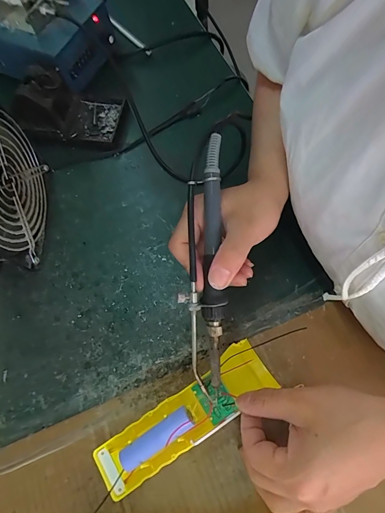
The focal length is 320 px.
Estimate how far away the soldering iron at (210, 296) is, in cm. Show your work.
Opposite edges: (212, 132), (212, 403)
True span across the view: about 21.5 cm
Span in pixels = 403 - 132 = 271 px
Distance from the camera = focal length * true span / span in pixels = 320 * 21.5 / 271 = 25.4 cm
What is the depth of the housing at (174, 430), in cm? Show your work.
Opposite edges: (101, 475), (262, 361)
True span across the view: about 16.2 cm
Span in pixels = sqrt((262 - 101)^2 + (475 - 361)^2) = 197 px
Distance from the camera = focal length * true span / span in pixels = 320 * 16.2 / 197 = 26.3 cm
